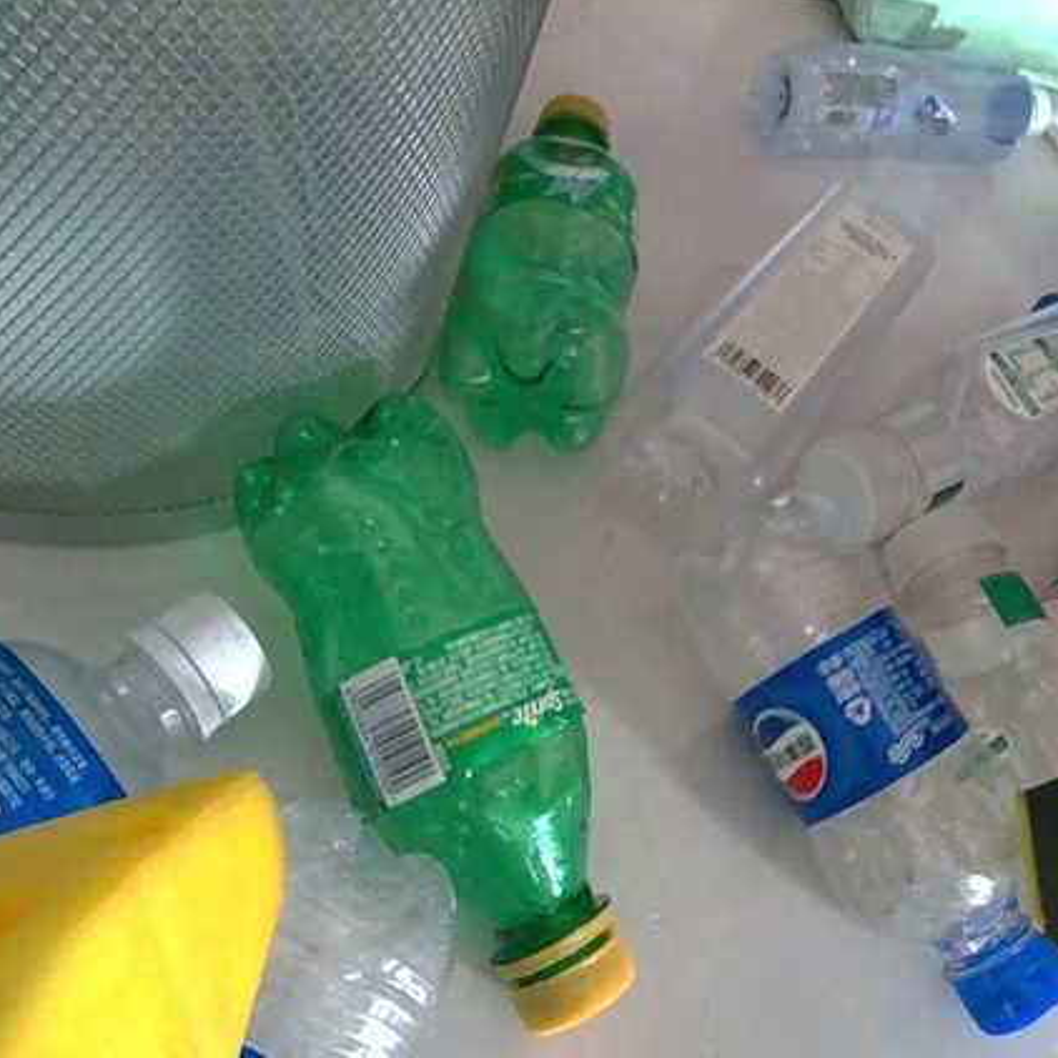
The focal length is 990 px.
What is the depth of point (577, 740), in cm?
24.5
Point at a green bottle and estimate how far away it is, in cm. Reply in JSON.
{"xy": [422, 607], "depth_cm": 23.6}
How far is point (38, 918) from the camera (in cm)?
6.6
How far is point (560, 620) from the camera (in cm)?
31.5
